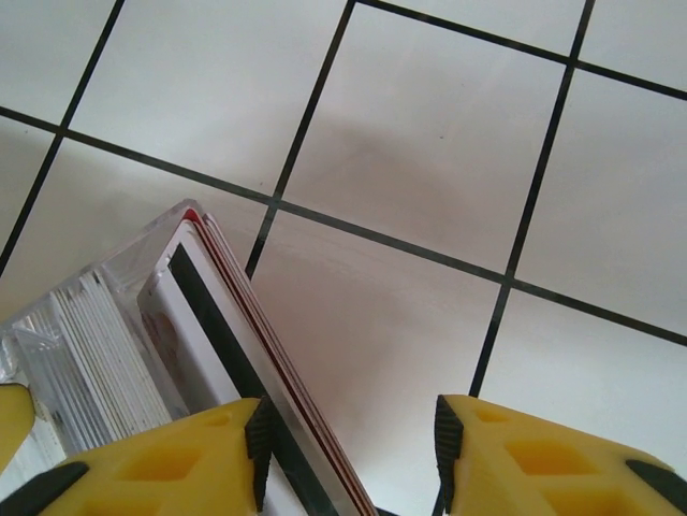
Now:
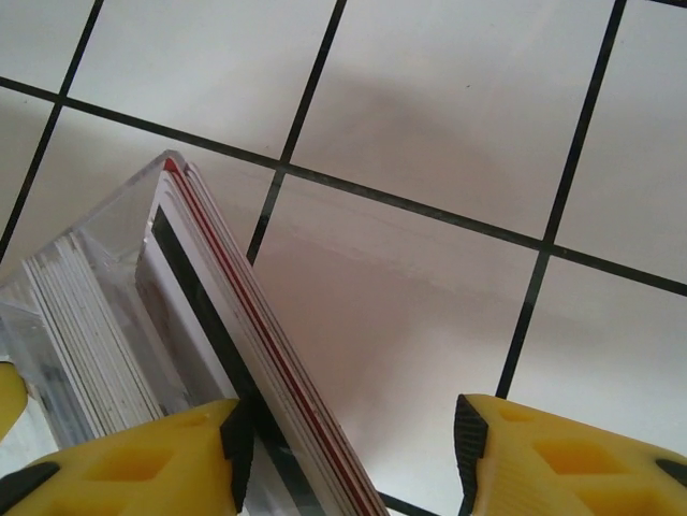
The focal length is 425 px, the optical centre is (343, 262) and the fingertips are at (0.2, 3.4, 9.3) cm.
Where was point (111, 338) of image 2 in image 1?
[132, 364]
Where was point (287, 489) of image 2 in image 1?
[293, 489]
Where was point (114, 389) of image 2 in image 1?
[135, 410]
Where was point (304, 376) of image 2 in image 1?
[303, 391]
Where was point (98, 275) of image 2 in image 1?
[119, 308]
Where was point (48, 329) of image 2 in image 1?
[77, 357]
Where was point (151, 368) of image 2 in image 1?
[163, 391]
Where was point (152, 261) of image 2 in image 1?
[164, 294]
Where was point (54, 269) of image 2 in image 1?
[80, 302]
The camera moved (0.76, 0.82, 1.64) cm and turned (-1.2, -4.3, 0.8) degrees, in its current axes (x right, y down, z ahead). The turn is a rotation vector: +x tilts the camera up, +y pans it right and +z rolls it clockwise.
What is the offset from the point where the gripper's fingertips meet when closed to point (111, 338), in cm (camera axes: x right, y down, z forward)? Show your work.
In image 1: (132, 364)
Lens distortion: small
Without the rotation = (132, 364) rotated by (1.2, 4.3, -0.8) degrees = (173, 354)
Disparity in x = 173 - 111 = 62 px
Pixels from centre = 173 - 343 = -170 px
Depth = (focal length * move right - pixels from centre * move ahead) / disparity = (425 * 0.76 - (-170) * 1.64) / 62 = (323 - (-278.8)) / 62 = 601.8 / 62 = 9.7 cm
Right of the camera = (x - centre x) * depth / focal length = (111 - 343) * 9.7 / 425 = -5.3 cm
Down from the camera = (y - centre y) * depth / focal length = (338 - 262) * 9.7 / 425 = 1.7 cm
Offset = (right, down, depth) - fingertips = (-5.3, 1.7, 9.7) - (0.2, 3.4, 9.3) = (-5.5, -1.7, 0.4) cm
Between the fingers? no
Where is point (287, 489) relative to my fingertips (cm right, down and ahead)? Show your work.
In image 1: (293, 489)
Lens distortion: small
Without the rotation = (293, 489) rotated by (1.2, 4.3, -0.8) degrees = (329, 477)
Disparity in x = 329 - 287 = 42 px
Pixels from centre = 329 - 343 = -14 px
Depth = (focal length * move right - pixels from centre * move ahead) / disparity = (425 * 0.76 - (-14) * 1.64) / 42 = (323 - (-22.96)) / 42 = 345.96 / 42 = 8.2 cm
Right of the camera = (x - centre x) * depth / focal length = (287 - 343) * 8.2 / 425 = -1.1 cm
Down from the camera = (y - centre y) * depth / focal length = (489 - 262) * 8.2 / 425 = 4.4 cm
Offset = (right, down, depth) - fingertips = (-1.1, 4.4, 8.2) - (0.2, 3.4, 9.3) = (-1.3, 1.0, -1.1) cm
Between the fingers? yes
